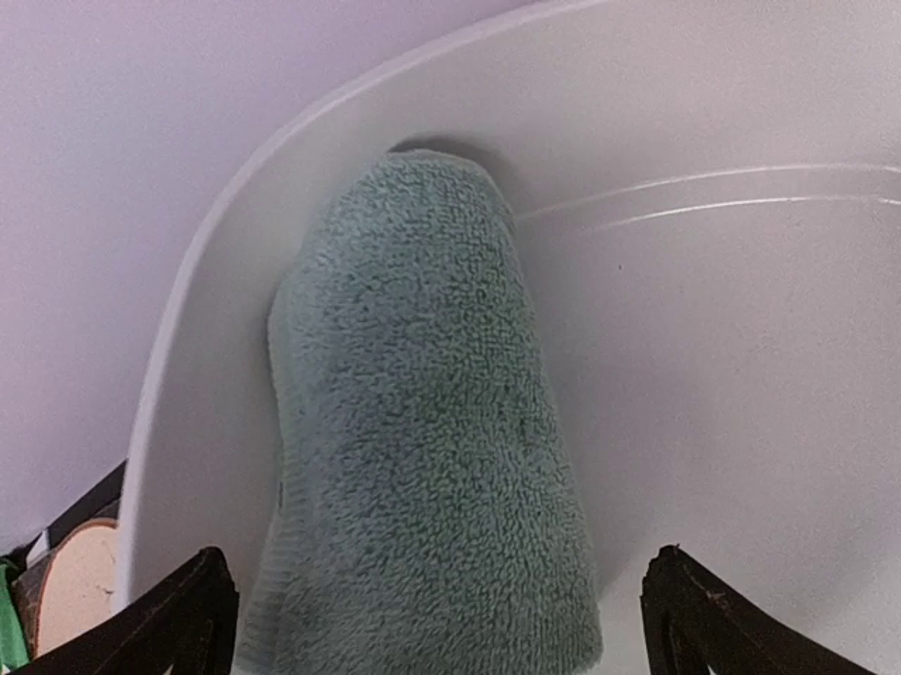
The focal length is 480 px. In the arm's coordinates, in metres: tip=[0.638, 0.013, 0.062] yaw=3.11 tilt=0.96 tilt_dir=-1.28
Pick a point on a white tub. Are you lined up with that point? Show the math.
White tub: pixel (693, 155)
Spot straight below the gripper: (438, 583)
Offset right in the image ≈ 0.076 m
Offset up in the image ≈ 0.103 m
Image right, in the arm's axes = (cos(yaw), sin(yaw)) = (cos(3.11), sin(3.11)) = (-1.000, 0.032)
Image up, in the arm's axes = (-sin(yaw), cos(yaw)) = (-0.032, -1.000)
Move = offset right × image right + offset up × image up = 0.076 × (-1.000, 0.032) + 0.103 × (-0.032, -1.000) = (-0.079, -0.101) m
Goal = tip + move = (0.638, 0.013) + (-0.079, -0.101) = (0.559, -0.088) m
Length of the move = √((-0.079)² + (-0.101)²) = 0.128 m
Lined up (within 0.02 m)? 0.128 ≥ 0.02, so no
